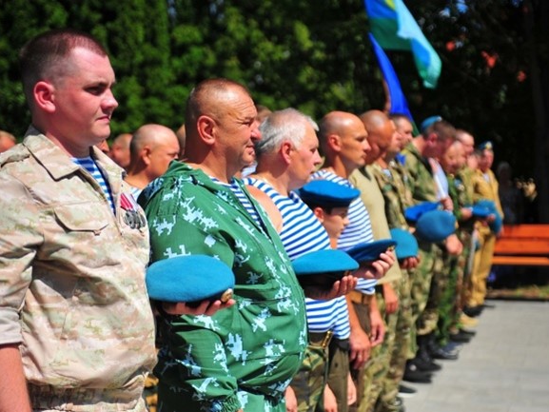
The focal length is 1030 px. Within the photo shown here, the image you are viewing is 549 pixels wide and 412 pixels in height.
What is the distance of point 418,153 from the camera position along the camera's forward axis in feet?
28.6

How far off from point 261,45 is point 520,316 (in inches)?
180

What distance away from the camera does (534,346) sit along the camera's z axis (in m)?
10.5

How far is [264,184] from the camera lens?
14.6 ft

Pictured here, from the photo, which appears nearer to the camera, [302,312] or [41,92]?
[41,92]

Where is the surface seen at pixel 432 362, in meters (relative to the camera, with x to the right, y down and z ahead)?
(1.45, 1.43, 9.42)

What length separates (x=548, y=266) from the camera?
14.9 metres

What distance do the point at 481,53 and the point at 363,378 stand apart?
1089cm

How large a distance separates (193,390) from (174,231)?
1.61ft

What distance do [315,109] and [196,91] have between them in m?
9.42

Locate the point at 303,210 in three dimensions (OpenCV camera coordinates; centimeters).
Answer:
(12, 2, 441)

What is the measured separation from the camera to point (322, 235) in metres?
4.37

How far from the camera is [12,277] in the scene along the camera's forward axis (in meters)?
2.30

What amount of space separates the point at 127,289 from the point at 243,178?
84.6 inches

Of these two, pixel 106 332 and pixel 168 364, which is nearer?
pixel 106 332

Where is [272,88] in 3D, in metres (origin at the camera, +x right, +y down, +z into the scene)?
(-0.02, -1.43, 12.46)

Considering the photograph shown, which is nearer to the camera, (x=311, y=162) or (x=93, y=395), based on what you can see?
(x=93, y=395)

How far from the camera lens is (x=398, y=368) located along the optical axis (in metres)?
7.35

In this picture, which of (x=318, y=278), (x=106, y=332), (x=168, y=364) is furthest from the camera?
(x=318, y=278)

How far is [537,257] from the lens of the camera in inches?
575

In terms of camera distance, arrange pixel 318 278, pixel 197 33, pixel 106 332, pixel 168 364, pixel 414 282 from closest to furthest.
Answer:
pixel 106 332
pixel 168 364
pixel 318 278
pixel 414 282
pixel 197 33

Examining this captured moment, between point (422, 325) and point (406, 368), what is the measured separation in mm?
402

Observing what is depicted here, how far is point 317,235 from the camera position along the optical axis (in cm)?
434
